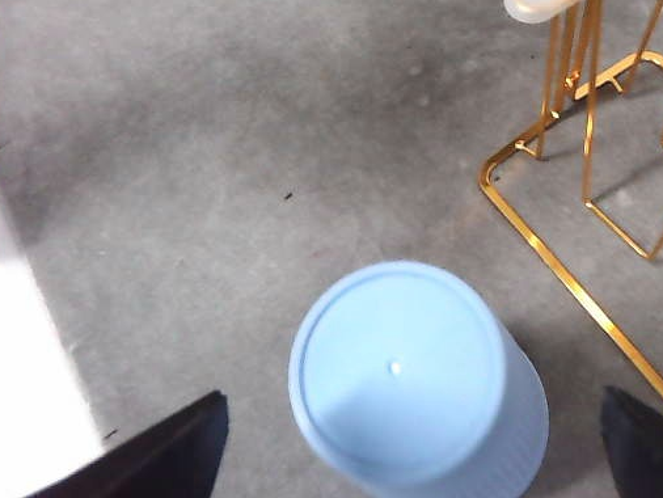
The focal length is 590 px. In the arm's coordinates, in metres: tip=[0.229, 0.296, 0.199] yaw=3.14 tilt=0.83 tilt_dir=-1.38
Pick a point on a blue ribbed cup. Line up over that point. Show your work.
Blue ribbed cup: pixel (419, 400)
Going straight down, the gripper lands at: (445, 438)
Error right in the picture: about -0.007 m
Error up in the picture: about 0.010 m
Picture right, in the arm's axes = (cos(yaw), sin(yaw)) = (cos(3.14), sin(3.14)) = (-1.000, 0.002)
Picture up, in the arm's axes = (-sin(yaw), cos(yaw)) = (-0.002, -1.000)
Move = error right * picture right + error up * picture up = -0.007 * (-1.000, 0.002) + 0.010 * (-0.002, -1.000) = (0.007, -0.010) m
Goal = tip + move = (0.229, 0.296) + (0.007, -0.010) = (0.236, 0.286) m
Distance to move = sqrt(0.007^2 + (-0.010)^2) = 0.012 m
Already lined up (within 0.02 m)? 0.012 < 0.02, so yes
